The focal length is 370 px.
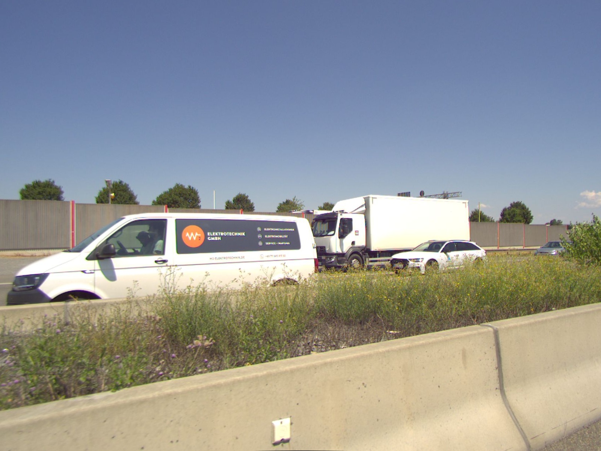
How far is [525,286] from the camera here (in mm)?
4214

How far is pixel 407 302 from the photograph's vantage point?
3939 mm

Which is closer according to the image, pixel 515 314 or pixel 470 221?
pixel 515 314

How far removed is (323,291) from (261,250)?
3217 mm

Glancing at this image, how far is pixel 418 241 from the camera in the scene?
19090 millimetres

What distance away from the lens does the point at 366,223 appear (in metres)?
17.7

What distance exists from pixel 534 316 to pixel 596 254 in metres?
7.40

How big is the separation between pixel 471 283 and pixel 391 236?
14.2 meters

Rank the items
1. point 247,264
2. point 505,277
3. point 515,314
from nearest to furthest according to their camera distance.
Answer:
point 515,314 < point 505,277 < point 247,264

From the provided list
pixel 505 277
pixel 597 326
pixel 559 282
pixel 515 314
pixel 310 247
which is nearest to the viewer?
pixel 515 314

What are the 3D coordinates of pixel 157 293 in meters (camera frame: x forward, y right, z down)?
(5.94, -2.29, 1.05)

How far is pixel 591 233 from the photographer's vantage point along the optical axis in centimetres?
897

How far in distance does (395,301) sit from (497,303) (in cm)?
106

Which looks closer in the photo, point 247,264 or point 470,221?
point 247,264

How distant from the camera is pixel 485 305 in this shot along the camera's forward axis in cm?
402

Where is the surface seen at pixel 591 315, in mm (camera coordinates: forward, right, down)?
(3483, 2762, 817)

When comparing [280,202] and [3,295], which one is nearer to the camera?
[3,295]

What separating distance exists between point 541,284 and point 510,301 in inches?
30.1

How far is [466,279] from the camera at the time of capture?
14.2 ft

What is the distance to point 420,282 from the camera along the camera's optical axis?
4.36m

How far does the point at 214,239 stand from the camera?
6.55m

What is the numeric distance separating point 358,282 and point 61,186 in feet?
256

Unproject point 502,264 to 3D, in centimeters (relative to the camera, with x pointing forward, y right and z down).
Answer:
(548, 300, 56)
